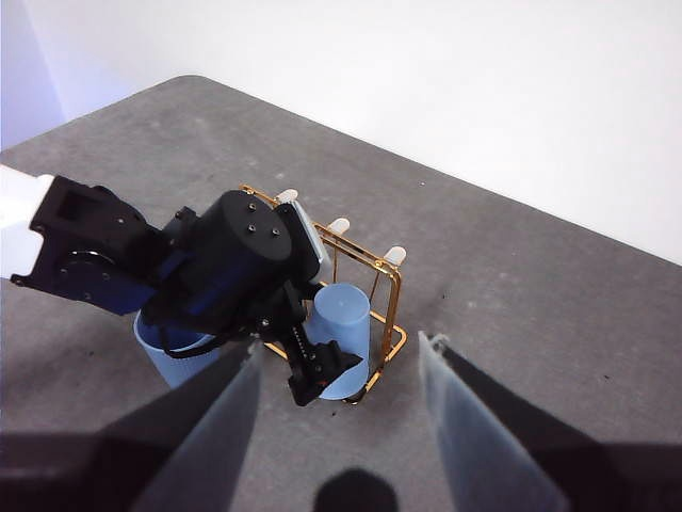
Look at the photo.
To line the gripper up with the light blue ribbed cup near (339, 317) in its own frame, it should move 10 mm to the left and 150 mm down.
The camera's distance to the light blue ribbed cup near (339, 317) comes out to 458 mm.
